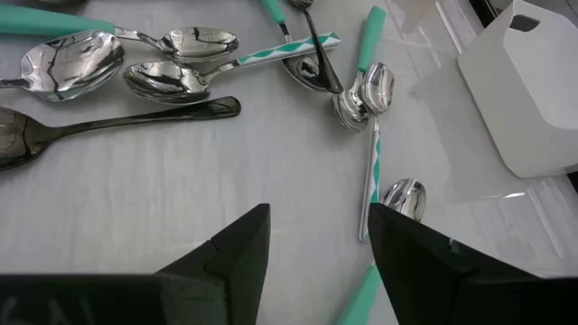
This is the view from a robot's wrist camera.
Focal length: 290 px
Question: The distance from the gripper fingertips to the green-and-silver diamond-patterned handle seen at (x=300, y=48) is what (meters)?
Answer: 0.183m

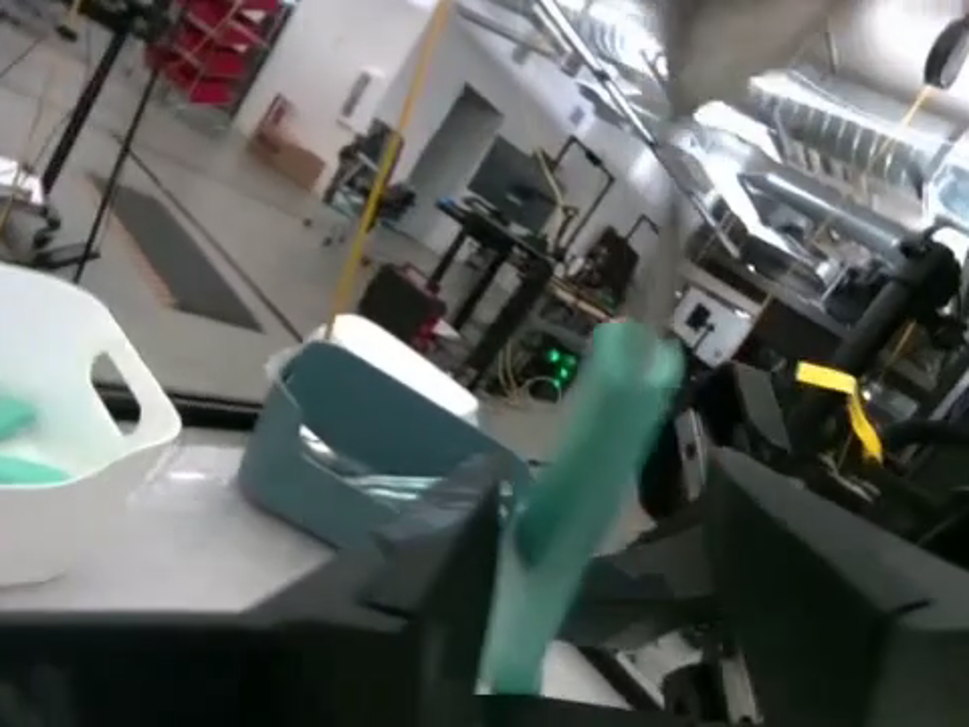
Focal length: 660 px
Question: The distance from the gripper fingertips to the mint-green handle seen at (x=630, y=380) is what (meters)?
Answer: 0.021m

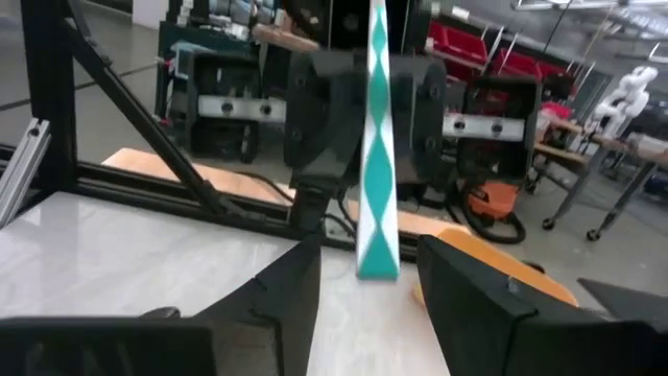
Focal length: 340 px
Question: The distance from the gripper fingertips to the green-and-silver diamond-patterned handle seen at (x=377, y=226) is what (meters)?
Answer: 0.027m

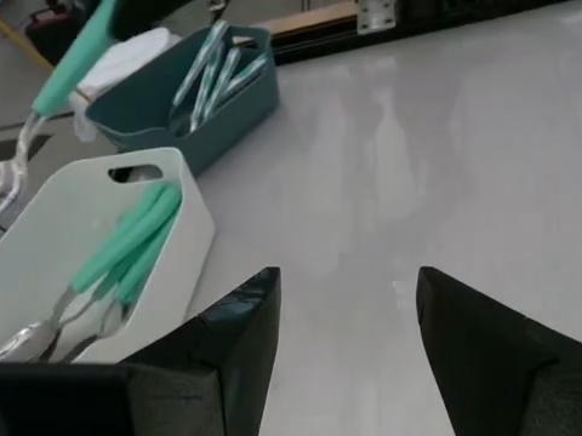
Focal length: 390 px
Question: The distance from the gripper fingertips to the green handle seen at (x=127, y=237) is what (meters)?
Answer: 0.261m

